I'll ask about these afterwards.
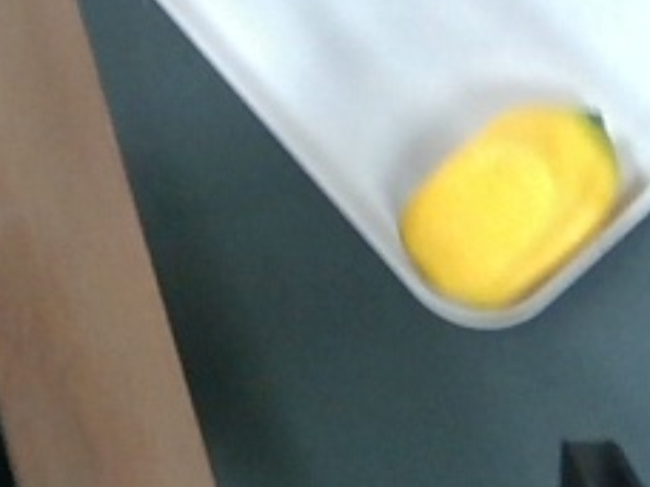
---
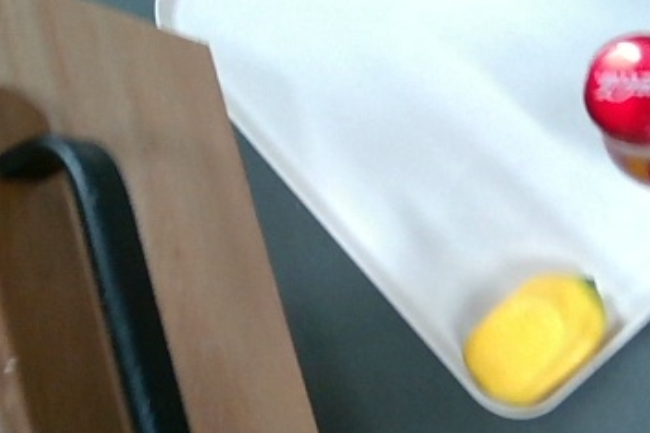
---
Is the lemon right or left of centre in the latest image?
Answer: Right
